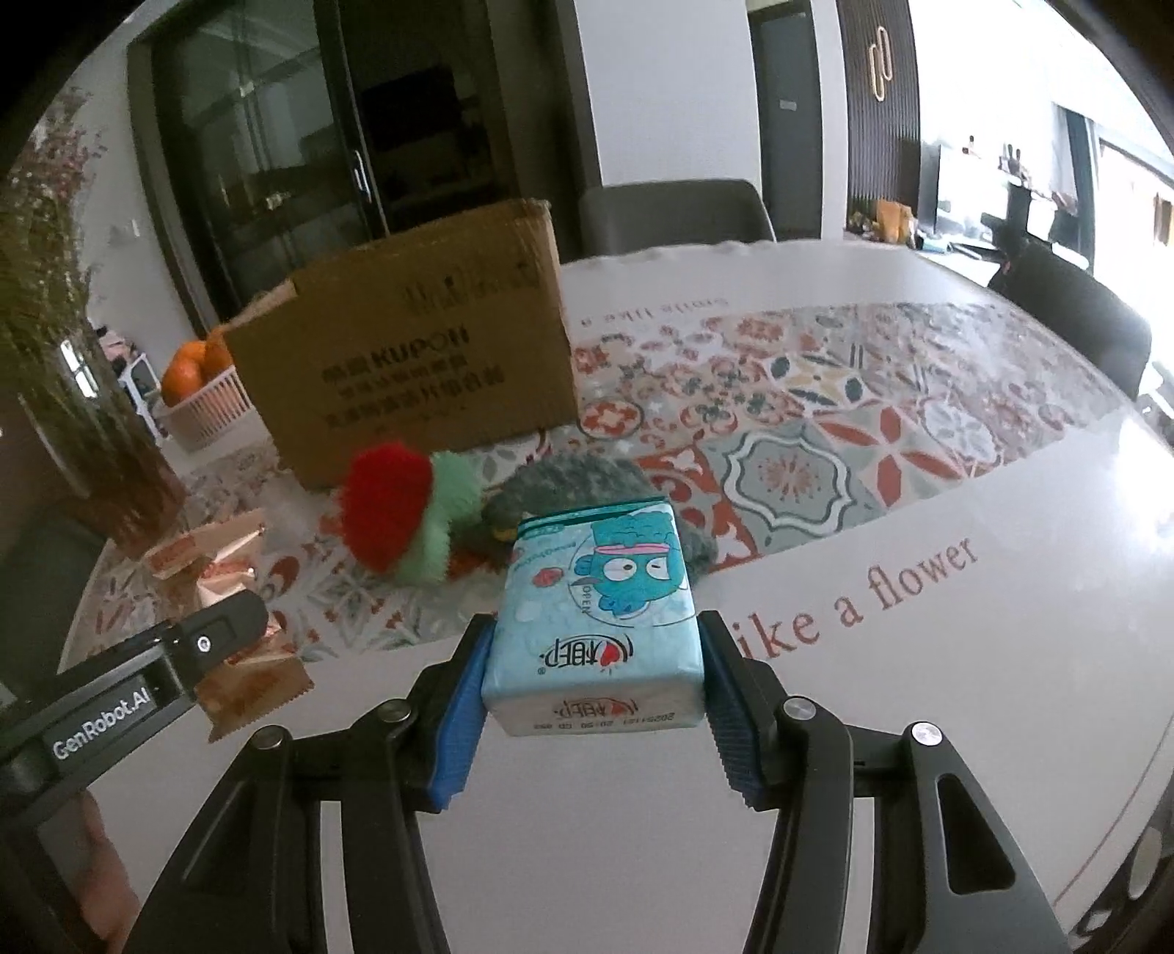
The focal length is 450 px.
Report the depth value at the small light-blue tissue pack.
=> about 10.0 centimetres
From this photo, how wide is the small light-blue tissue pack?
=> about 4.9 centimetres
